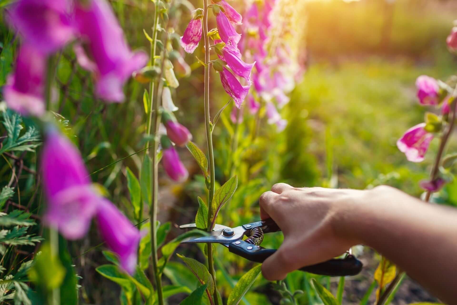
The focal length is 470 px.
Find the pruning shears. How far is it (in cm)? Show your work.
Location: (262, 254)
Opposite edges: (180, 226), (360, 270)
Size in the image = √((360 - 180)² + (270 - 226)²) = 185 px
Actual size ≈ 16.9 cm
Depth = focal length · actual size / size in the image = 470 · 16.9 / 185 = 42.9 cm
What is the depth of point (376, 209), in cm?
35.3
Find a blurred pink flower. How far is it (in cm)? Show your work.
Location: (119, 234)
Opposite edges: (102, 200), (134, 272)
Size in the image = √((134 - 102)² + (272 - 200)²) = 79 px
Actual size ≈ 5.0 cm
Depth = focal length · actual size / size in the image = 470 · 5.0 / 79 = 29.7 cm
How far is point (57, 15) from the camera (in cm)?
26.8
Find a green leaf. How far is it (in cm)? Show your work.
Location: (134, 191)
Opposite edges: (128, 167), (140, 220)
Size in the image = √((140 - 128)² + (220 - 167)²) = 54 px
Actual size ≈ 6.4 cm
Depth = focal length · actual size / size in the image = 470 · 6.4 / 54 = 55.7 cm
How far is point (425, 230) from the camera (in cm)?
33.6
